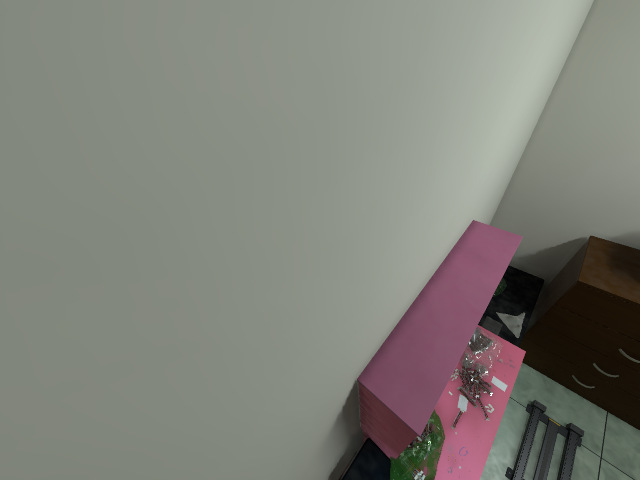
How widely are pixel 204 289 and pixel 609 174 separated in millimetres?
2123

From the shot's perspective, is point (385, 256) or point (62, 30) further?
point (385, 256)

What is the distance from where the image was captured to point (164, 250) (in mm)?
156

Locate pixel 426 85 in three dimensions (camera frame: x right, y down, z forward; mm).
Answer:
(138, -201, 313)

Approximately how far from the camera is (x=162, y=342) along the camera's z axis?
0.183 m

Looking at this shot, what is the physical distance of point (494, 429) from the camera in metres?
1.145

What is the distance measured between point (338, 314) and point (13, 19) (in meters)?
0.413

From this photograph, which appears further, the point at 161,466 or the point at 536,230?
the point at 536,230

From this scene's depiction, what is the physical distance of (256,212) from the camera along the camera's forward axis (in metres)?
0.197

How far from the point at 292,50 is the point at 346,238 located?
21.2 cm

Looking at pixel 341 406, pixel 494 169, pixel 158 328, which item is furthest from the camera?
pixel 494 169

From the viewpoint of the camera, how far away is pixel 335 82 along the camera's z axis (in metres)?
0.202

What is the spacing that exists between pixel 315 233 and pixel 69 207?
0.630 ft

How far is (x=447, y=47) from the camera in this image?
0.312 meters

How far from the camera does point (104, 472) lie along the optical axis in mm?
193

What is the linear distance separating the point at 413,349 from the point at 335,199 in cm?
67.9

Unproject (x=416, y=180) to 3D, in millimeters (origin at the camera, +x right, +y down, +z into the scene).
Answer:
(169, -104, 423)

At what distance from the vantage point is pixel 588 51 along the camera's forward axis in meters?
1.173

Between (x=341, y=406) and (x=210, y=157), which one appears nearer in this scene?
(x=210, y=157)

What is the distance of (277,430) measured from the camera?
42.9 cm

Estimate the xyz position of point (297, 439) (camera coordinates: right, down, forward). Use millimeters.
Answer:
(-50, 447, 540)

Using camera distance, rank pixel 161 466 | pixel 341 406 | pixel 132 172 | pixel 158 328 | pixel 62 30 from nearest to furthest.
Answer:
pixel 62 30, pixel 132 172, pixel 158 328, pixel 161 466, pixel 341 406

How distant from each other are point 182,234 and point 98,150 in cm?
6.2
